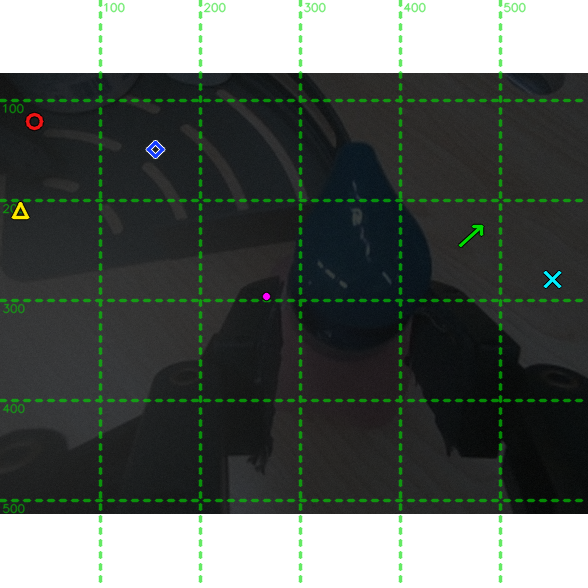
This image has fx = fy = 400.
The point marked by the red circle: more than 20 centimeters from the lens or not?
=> Yes
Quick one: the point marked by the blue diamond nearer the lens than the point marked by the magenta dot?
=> No
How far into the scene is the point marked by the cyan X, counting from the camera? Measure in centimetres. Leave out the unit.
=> 25.0
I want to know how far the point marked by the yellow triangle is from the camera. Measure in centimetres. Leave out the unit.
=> 26.0
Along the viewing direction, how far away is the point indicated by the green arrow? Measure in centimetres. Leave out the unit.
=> 26.2
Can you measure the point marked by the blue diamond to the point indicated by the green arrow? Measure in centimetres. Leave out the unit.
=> 22.8
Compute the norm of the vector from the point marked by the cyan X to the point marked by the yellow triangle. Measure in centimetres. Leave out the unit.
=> 34.4
